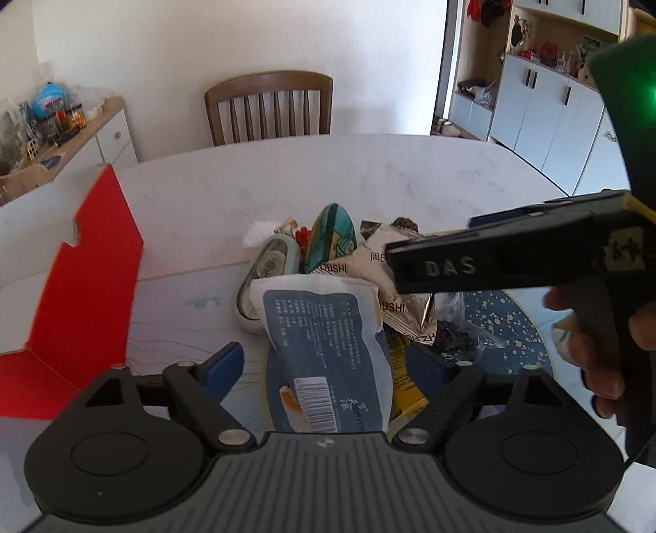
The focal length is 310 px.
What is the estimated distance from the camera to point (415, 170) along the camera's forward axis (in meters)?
0.431

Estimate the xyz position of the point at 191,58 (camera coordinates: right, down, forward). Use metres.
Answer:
(-0.468, -0.751, 0.803)

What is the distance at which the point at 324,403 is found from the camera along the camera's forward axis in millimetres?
131

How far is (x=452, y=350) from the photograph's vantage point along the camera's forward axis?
202 mm

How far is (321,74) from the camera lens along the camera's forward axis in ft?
2.974

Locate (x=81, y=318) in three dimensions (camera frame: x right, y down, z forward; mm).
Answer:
(-165, 31, 158)

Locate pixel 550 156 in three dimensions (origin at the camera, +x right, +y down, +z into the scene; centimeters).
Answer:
(160.3, -83.0, 163.7)

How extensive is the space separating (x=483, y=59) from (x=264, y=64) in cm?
257.5

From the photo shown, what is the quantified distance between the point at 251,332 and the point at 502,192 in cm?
41.2

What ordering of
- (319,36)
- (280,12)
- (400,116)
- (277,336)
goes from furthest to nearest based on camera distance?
1. (400,116)
2. (319,36)
3. (280,12)
4. (277,336)

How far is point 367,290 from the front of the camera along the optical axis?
16.8cm

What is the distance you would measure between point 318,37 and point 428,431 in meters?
1.205

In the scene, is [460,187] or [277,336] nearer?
[277,336]

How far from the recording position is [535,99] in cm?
157.3

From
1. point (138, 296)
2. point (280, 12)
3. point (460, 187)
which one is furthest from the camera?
point (280, 12)

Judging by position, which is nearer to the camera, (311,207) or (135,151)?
(311,207)

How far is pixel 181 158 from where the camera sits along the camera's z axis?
1.511 ft

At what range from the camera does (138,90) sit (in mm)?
814

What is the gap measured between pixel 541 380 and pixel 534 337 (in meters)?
0.203

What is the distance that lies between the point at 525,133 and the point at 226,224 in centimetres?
242.1

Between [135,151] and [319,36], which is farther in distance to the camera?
[135,151]

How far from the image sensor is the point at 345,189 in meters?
0.384

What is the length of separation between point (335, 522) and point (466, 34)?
3299 mm
